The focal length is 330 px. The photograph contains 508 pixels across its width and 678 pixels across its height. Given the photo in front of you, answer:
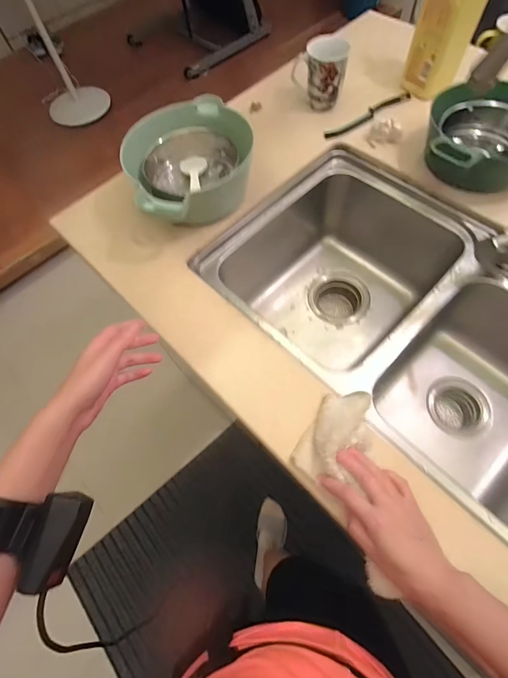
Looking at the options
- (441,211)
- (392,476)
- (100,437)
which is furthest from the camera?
(100,437)

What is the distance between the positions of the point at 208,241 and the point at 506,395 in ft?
2.134

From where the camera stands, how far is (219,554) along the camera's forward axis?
4.132 feet

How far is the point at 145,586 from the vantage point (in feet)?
4.000

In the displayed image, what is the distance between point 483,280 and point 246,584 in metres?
1.235

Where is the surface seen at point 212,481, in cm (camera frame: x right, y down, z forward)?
(-16.9, 58.2, 136.3)

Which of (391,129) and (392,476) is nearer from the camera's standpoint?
(392,476)

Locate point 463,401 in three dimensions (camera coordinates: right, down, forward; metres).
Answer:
(0.425, 0.126, 0.673)

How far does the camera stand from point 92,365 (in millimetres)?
327

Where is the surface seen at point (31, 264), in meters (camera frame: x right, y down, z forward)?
(-1.137, -0.381, 1.703)

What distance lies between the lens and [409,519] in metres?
0.357

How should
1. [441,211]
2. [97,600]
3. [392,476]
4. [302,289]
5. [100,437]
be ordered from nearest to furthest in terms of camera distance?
[392,476] < [441,211] < [302,289] < [97,600] < [100,437]

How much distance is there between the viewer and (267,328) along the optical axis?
548 millimetres

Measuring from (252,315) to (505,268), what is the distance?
0.439 m

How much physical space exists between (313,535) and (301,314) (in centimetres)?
85.9

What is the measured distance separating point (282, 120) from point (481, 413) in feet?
2.520

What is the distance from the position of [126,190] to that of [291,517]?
118.5cm

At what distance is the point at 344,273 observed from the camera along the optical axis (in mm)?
835

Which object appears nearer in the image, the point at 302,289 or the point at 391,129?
the point at 391,129

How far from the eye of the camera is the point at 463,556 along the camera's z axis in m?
0.370

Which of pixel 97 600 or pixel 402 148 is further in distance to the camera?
pixel 97 600

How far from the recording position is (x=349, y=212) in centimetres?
79.3

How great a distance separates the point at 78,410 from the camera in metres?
0.317
